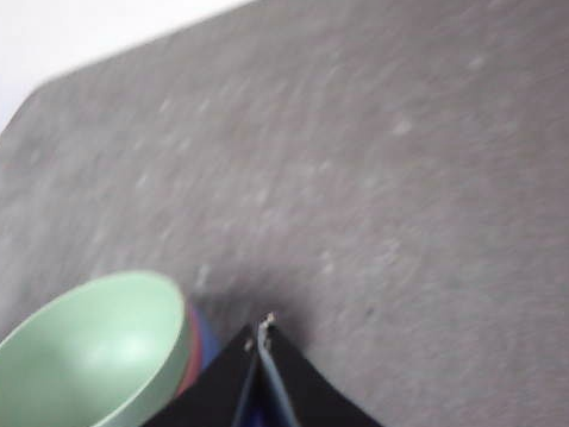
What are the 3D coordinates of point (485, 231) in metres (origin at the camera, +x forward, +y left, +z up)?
(0.384, -0.140, -0.013)

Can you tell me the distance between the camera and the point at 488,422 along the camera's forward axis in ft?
1.012

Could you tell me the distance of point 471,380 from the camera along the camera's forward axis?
1.072 ft

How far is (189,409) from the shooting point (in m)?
0.086

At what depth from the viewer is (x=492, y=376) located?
1.059 feet

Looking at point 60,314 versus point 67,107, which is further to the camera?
point 67,107

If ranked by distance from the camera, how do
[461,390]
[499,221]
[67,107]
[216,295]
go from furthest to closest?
[67,107] → [216,295] → [499,221] → [461,390]

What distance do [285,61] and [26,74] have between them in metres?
0.608

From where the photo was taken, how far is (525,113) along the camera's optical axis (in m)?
0.433

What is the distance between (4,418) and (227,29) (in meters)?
0.605

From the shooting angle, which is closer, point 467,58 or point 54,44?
point 467,58

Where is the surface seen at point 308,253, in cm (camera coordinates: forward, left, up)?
(44.7, -2.0, -3.4)

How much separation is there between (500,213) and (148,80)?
58.4cm

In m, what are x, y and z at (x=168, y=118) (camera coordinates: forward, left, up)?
(0.702, 0.152, 0.125)

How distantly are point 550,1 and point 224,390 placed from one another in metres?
0.522

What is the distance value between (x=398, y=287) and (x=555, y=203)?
4.64 inches

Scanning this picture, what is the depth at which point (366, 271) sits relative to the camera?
16.12 inches

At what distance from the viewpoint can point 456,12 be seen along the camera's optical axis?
0.552m

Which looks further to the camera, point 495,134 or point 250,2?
point 250,2

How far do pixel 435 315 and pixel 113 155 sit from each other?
501 mm

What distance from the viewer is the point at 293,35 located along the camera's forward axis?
0.680 meters

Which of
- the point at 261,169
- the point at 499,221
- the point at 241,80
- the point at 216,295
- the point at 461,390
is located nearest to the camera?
the point at 461,390

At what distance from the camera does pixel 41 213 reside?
70.7cm
